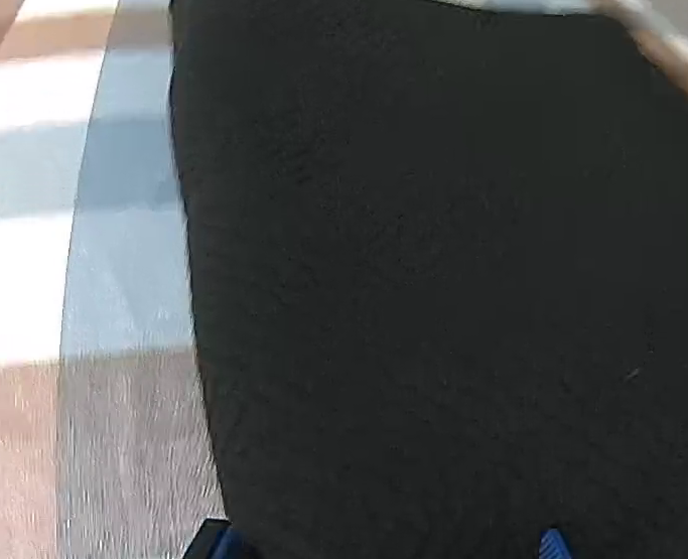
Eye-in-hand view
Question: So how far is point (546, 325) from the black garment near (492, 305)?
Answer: About 2.0cm.

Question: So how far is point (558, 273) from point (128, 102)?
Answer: About 22.0cm.

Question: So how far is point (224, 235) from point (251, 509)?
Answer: About 9.1cm.

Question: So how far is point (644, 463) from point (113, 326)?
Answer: About 17.7cm.

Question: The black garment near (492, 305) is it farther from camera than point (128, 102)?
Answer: No.

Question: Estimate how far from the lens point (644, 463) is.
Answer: About 16.8cm.

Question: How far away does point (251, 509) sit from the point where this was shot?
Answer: About 14.0cm.

